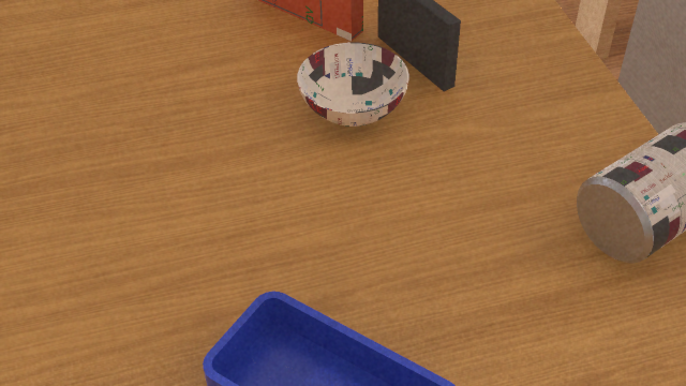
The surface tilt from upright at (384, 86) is 44 deg.
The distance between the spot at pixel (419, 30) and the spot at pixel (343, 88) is 0.090 metres.
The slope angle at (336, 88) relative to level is 41 deg.
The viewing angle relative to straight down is 44 deg.
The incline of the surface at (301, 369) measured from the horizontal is 0 deg.
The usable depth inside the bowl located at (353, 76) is 0.039 metres.
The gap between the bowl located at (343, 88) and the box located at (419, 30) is 0.036 metres.
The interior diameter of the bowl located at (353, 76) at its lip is 0.098 metres.
